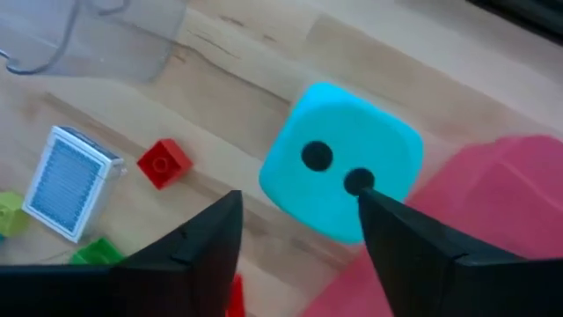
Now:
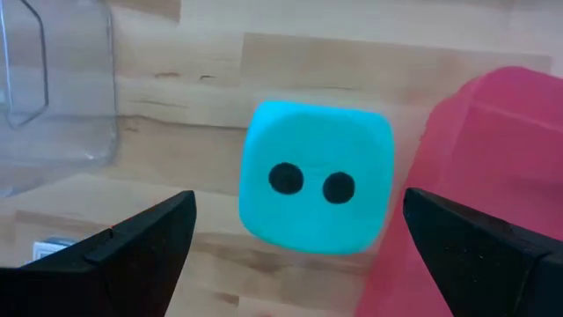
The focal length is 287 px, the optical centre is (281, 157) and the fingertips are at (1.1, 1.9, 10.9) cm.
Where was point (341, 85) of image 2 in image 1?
[388, 96]
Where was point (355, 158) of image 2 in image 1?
[385, 163]
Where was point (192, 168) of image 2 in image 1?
[222, 116]
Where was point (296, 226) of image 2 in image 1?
[309, 201]
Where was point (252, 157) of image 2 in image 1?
[295, 126]
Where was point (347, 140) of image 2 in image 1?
[384, 144]
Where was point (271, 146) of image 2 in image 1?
[315, 123]
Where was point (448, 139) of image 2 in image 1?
[463, 180]
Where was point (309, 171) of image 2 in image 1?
[339, 158]
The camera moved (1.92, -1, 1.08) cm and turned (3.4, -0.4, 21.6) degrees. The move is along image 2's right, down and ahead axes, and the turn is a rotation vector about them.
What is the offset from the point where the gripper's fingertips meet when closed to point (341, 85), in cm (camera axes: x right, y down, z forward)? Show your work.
Same point in image 1: (388, 96)
Lens distortion: small
Corrected for the turn = (388, 96) rotated by (-3.4, 0.4, -21.6) degrees = (362, 78)
Parallax in x = 362 − 341 = 21 px
Pixels from centre = 362 − 281 = 81 px
Depth = (focal length × move right − pixels from centre × move ahead) ÷ parallax = (287 × 1.92 − 81 × 1.08) ÷ 21 = (551.04 − 87.48) ÷ 21 = 463.56 ÷ 21 = 22.1 cm
Right of the camera = (x − centre x) × depth ÷ focal length = (341 − 281) × 22.1 ÷ 287 = 4.6 cm
Down from the camera = (y − centre y) × depth ÷ focal length = (85 − 157) × 22.1 ÷ 287 = -5.5 cm
From the fingertips = (right, down, depth) − fingertips = (4.6, -5.5, 22.1) − (1.1, 1.9, 10.9) = (3.5, -7.4, 11.2) cm
Would closing now pinch that exact spot? no
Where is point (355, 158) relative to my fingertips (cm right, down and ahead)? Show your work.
Same point in image 1: (385, 163)
Lens distortion: small
Corrected for the turn = (385, 163) rotated by (-3.4, 0.4, -21.6) degrees = (385, 141)
Parallax in x = 385 − 355 = 30 px
Pixels from centre = 385 − 281 = 104 px
Depth = (focal length × move right − pixels from centre × move ahead) ÷ parallax = (287 × 1.92 − 104 × 1.08) ÷ 30 = (551.04 − 112.32) ÷ 30 = 438.72 ÷ 30 = 14.6 cm
Right of the camera = (x − centre x) × depth ÷ focal length = (355 − 281) × 14.6 ÷ 287 = 3.8 cm
Down from the camera = (y − centre y) × depth ÷ focal length = (158 − 157) × 14.6 ÷ 287 = 0.1 cm
From the fingertips = (right, down, depth) − fingertips = (3.8, 0.1, 14.6) − (1.1, 1.9, 10.9) = (2.7, -1.8, 3.7) cm
Would closing now pinch that exact spot? no
